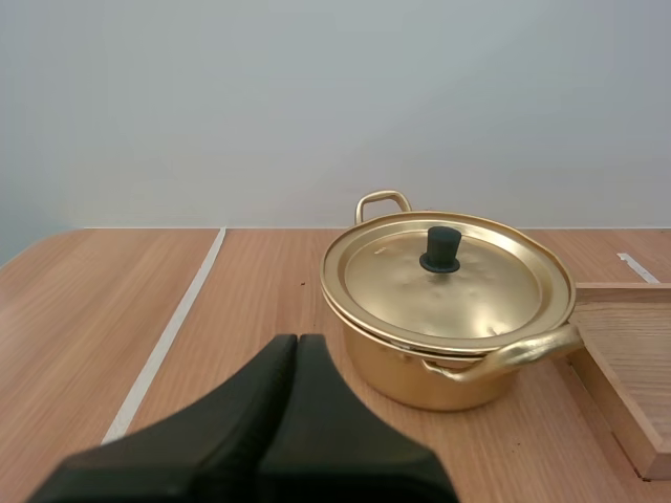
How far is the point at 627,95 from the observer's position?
41.2 centimetres

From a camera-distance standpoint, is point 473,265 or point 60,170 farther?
point 60,170

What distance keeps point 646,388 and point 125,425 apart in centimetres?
34.7

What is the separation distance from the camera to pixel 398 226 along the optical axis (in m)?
0.343

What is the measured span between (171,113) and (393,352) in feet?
1.145

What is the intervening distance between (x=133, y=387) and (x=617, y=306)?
0.394 meters

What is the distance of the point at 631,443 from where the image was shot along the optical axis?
23.7cm

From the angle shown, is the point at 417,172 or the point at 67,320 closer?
the point at 67,320

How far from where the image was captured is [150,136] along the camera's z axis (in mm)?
441

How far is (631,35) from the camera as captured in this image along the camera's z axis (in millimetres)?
383

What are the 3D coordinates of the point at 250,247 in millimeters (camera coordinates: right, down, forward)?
(-104, -3, 460)

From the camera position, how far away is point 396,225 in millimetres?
342

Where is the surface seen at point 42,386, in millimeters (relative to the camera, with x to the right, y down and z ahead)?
(-215, 97, 288)

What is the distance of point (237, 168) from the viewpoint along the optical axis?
0.459 m

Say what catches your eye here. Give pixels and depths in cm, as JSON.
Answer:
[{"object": "pot", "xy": [419, 378], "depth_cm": 24.5}, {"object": "black knob", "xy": [442, 248], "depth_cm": 26.9}]

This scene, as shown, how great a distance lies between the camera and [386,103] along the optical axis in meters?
0.420

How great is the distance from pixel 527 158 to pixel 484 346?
1.012 feet
